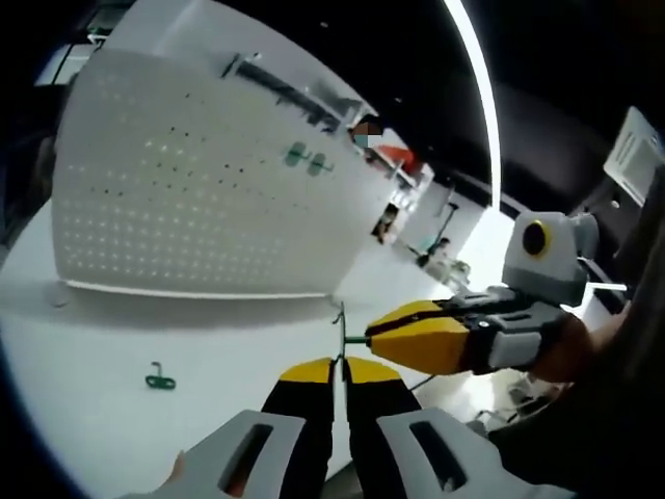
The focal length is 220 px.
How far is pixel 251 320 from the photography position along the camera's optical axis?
1.321 feet

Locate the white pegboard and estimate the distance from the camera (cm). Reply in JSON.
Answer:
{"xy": [196, 197], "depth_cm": 27.7}

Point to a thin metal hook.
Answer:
[342, 321]

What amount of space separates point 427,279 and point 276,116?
65.73 inches

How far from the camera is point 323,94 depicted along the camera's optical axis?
8.324 ft

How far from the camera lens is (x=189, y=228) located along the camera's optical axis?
0.965 feet

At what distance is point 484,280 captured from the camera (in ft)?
14.07

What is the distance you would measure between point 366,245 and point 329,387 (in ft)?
5.00

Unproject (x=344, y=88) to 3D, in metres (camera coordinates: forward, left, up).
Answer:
(2.654, -0.129, 2.493)

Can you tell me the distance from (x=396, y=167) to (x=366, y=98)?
4.344 feet

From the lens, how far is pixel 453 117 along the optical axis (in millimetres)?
2452

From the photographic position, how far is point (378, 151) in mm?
3375

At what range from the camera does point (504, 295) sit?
129 mm

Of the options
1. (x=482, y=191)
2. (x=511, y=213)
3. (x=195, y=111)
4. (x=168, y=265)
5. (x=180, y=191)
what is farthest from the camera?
(x=482, y=191)

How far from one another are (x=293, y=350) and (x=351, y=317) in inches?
9.94

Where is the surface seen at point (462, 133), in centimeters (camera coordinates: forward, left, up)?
(270.5, -202.1, 191.7)

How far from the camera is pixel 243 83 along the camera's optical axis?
1.81m

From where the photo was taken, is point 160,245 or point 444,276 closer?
point 160,245

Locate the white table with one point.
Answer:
(126, 343)

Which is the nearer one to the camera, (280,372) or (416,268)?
(280,372)
